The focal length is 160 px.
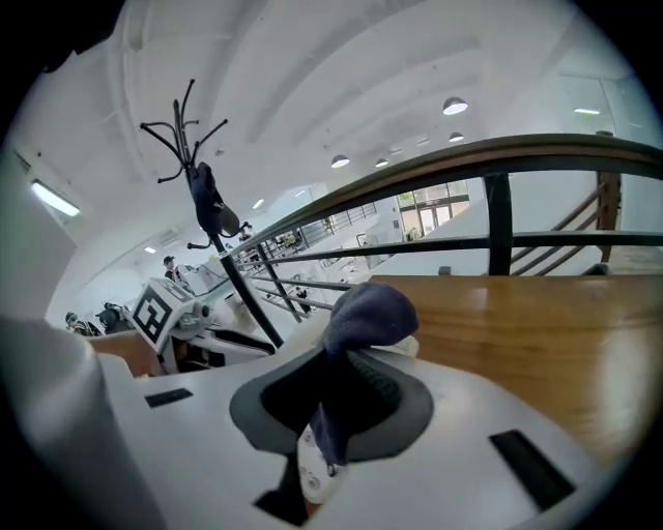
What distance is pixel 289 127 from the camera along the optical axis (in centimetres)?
327.5

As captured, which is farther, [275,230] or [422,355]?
[275,230]

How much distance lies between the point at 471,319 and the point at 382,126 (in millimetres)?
6046

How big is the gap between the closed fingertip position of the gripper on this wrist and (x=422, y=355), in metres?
0.18

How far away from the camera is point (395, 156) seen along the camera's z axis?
16.954 ft

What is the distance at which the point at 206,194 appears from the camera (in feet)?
1.33

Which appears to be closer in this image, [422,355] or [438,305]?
[422,355]

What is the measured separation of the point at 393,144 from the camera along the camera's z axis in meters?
4.71

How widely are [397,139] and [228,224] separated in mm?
6462

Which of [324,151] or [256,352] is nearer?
[256,352]

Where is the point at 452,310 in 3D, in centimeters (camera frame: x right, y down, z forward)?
(22.1, 7.7, 24.3)

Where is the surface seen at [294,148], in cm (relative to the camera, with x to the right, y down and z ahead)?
(-119.3, -376.4, 410.5)

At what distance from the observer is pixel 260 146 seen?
3424mm

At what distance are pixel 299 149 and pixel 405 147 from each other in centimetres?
384.4

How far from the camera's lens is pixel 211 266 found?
1361 millimetres

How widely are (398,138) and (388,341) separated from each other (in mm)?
6706

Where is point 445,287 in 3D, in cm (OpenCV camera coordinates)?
(25.2, 4.2, 30.3)

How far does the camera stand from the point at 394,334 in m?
0.10

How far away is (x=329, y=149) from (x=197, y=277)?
5627 millimetres

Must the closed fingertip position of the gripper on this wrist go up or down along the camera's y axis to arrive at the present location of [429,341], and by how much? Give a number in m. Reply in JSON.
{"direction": "down", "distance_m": 0.063}

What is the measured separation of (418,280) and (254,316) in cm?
66.0

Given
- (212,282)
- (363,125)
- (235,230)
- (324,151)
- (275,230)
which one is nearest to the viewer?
(235,230)

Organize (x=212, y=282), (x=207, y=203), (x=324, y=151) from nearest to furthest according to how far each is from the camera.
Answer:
1. (x=207, y=203)
2. (x=212, y=282)
3. (x=324, y=151)

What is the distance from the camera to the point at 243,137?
9.618ft

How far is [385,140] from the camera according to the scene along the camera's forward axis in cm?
449.6

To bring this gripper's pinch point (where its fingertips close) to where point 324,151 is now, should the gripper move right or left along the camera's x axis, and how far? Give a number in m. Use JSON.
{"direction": "left", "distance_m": 0.274}

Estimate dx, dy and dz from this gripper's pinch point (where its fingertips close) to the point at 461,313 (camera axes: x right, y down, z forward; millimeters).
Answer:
(237, 26, 121)
